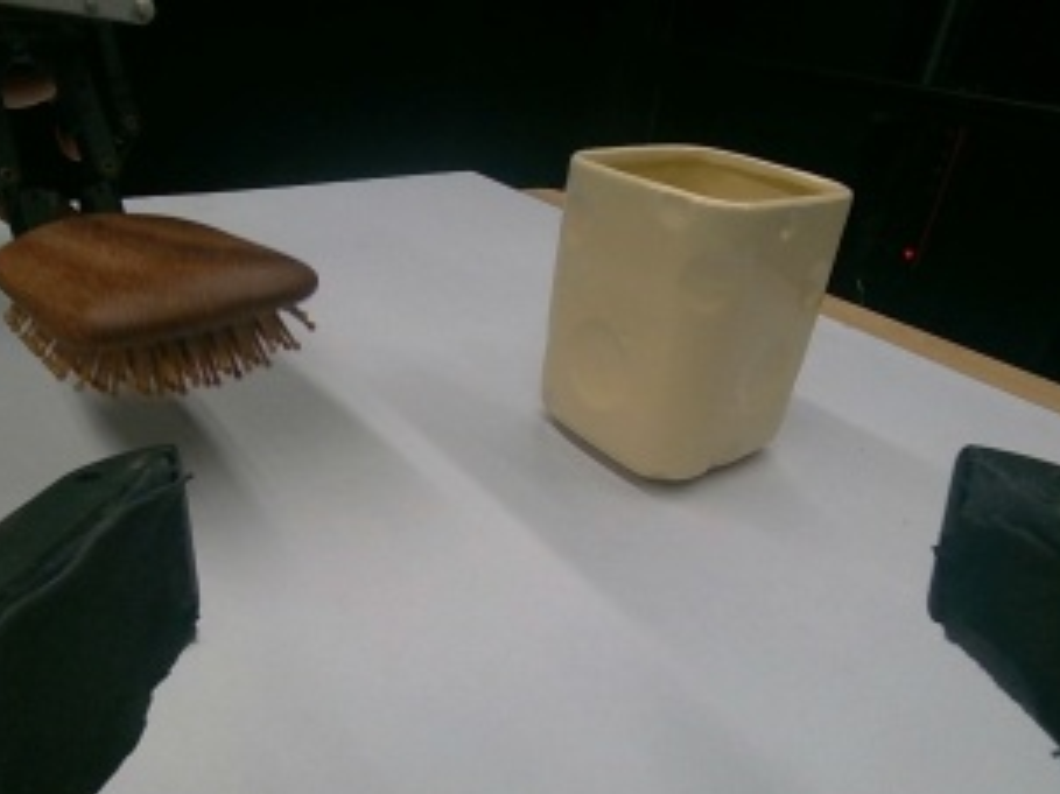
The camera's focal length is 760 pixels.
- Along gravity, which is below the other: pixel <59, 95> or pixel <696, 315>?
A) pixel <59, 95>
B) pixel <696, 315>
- B
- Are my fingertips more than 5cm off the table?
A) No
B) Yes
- B
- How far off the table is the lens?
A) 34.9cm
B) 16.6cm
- B
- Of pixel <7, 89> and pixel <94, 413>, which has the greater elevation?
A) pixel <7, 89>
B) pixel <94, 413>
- A
